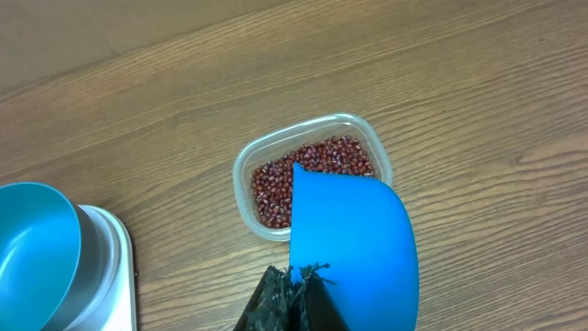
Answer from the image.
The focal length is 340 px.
Q1. I want to know how far the surface at (x=5, y=300) is from the surface at (x=289, y=186).
A. 33.1 cm
B. 57.3 cm
A1. A.

Q2. I want to know how far the surface at (x=395, y=295) is from the surface at (x=320, y=294).
A. 1.7 cm
B. 1.0 cm
C. 3.1 cm
A2. C.

Q3. I want to know how far the surface at (x=61, y=264) is from the surface at (x=190, y=258).
A. 14.0 cm
B. 29.8 cm
A3. A.

Q4. Tell me the distance from the camera to the surface at (x=61, y=264).
A. 19.1 cm
B. 9.4 cm
C. 38.6 cm
A4. C.

Q5. In terms of distance to the camera, which is greater: the surface at (x=320, y=294) or the surface at (x=476, y=243)?
A. the surface at (x=320, y=294)
B. the surface at (x=476, y=243)
A5. B.

Q6. distance camera the surface at (x=395, y=295)
A. 9.4 cm
B. 4.3 cm
A6. A.

Q7. Tell me if the surface at (x=190, y=258) is nearer to the camera than 70 cm.
A. Yes
B. No
A7. A.

Q8. How far does the camera sit from the surface at (x=289, y=186)?
A. 66.0 cm
B. 38.4 cm
A8. B.

